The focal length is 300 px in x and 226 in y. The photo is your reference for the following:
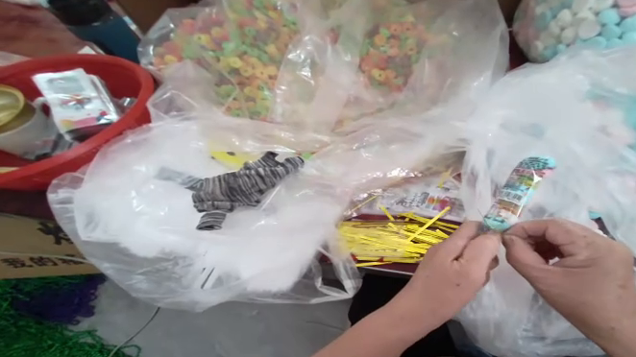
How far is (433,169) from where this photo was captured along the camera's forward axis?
0.395m

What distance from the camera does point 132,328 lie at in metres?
0.998

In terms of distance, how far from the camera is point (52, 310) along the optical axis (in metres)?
1.094

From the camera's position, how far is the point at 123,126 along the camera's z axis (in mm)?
418

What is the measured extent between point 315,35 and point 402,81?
0.139 meters

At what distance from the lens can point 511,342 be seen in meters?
0.218

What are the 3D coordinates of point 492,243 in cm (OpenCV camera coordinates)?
(13.2, 6.3, 19.9)

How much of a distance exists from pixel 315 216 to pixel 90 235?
21.5cm

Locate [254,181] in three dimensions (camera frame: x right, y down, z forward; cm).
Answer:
(-6.2, 0.7, 33.6)

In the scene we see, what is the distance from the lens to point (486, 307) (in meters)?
0.231

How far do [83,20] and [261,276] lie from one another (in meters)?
0.576

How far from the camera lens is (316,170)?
13.39 inches

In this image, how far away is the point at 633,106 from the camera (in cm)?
22.2

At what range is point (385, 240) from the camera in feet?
1.059

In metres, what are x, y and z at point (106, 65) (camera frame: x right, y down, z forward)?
(-0.275, -0.193, 0.540)

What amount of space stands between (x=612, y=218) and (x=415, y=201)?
20.4cm

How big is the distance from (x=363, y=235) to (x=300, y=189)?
9.8 cm
